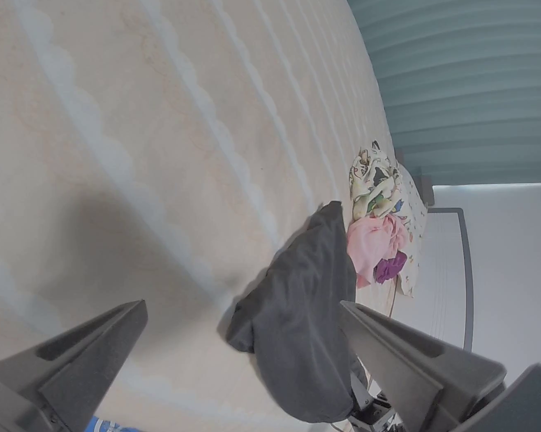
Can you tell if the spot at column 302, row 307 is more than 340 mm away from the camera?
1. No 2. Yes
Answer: 1. No
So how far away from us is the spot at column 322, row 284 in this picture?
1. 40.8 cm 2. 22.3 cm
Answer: 2. 22.3 cm
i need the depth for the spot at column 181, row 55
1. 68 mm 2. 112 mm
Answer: 2. 112 mm
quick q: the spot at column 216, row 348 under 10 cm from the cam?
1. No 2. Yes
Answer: 1. No
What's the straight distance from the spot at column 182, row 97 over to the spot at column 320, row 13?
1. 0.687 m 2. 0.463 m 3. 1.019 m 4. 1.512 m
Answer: 2. 0.463 m
